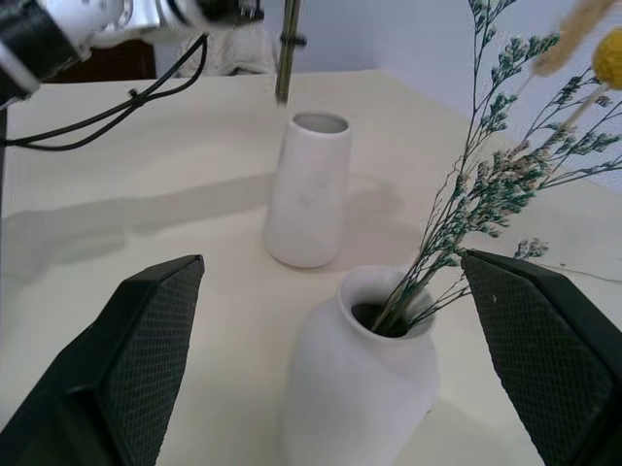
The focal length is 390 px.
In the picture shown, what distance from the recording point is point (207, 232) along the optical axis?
40.2 centimetres

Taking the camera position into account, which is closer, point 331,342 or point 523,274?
point 523,274

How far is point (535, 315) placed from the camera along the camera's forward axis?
72 millimetres

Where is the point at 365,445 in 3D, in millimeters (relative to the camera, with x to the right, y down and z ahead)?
(28, 100, 179)

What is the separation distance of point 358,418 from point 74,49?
0.301 metres

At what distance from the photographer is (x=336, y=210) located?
13.37 inches

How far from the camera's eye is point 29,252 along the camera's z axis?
34.9 cm

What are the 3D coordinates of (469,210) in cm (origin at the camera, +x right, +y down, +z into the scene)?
(6.7, -0.9, 15.7)

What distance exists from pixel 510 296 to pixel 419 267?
0.098 m

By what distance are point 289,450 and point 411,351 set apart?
111 millimetres

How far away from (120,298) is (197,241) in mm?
329

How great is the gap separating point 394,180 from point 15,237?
17.34 inches

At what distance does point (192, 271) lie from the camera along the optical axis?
9.6cm

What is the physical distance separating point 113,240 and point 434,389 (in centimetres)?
32.4

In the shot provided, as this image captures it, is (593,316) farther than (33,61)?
No

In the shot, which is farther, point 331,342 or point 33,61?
point 33,61

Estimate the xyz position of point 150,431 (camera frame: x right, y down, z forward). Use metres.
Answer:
(-0.028, 0.036, 0.068)

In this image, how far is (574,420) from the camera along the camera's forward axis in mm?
62

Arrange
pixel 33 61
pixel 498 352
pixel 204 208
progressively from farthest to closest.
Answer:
pixel 204 208 → pixel 33 61 → pixel 498 352

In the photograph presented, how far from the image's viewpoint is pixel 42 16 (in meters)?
0.249

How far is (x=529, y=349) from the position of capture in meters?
0.074

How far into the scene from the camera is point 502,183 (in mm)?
149

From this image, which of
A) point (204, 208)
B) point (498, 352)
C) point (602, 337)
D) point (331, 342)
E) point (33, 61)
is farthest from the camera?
point (204, 208)
